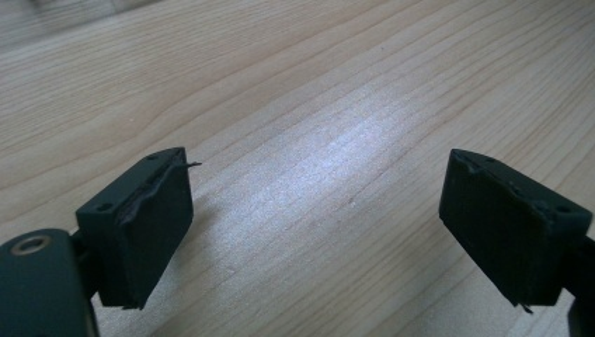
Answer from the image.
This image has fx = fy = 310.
Tell me if the spot at pixel <292, 221> is nearer to the camera than 20 centimeters. Answer: Yes
Distance of the spot at pixel <277, 155> from the lens? Answer: Around 12.3 centimeters
Given the spot at pixel <288, 82> and the spot at pixel <439, 214>, return the one closer to the camera. Answer: The spot at pixel <439, 214>
Find the depth of the spot at pixel <345, 170>. Answer: Around 12.2 centimeters
Roughly how far is the spot at pixel <292, 221> from the spot at pixel <439, 214> in the actual scene? Answer: Around 5.5 centimeters
So how far away from us is the spot at pixel <205, 111> in this picture? Answer: Around 12.8 centimeters
